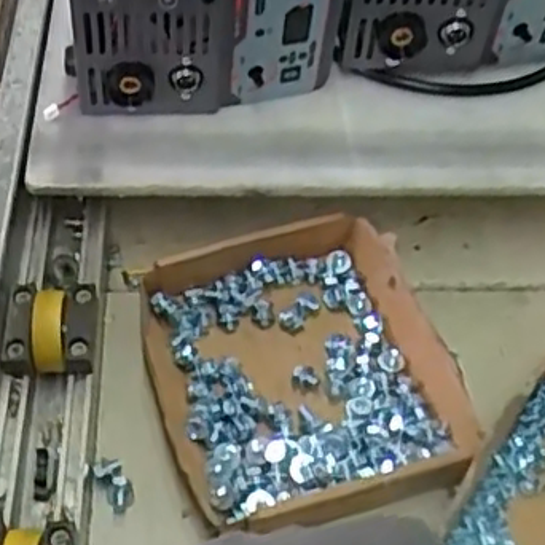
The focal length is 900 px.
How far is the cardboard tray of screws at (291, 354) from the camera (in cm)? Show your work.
Opposite edges: (164, 434), (453, 356)
Actual span ~ 17.7 cm
Span in pixels = sqrt((453 - 164)**2 + (434 - 356)**2) = 299 px
Distance = focal length * actual span / span in pixels = 900 * 17.7 / 299 = 53.3 cm
